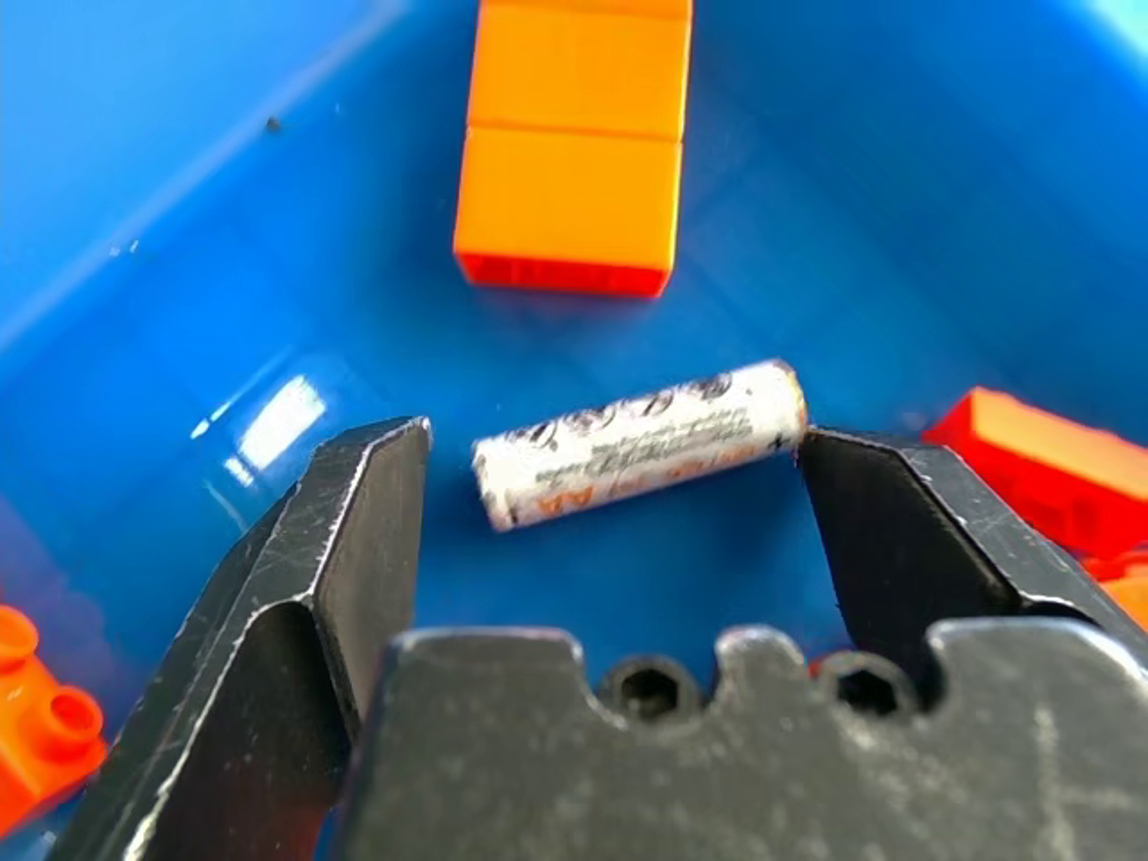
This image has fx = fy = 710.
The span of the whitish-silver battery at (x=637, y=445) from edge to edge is 1.4 centimetres.
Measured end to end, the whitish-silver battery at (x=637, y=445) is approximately 4.7 centimetres.
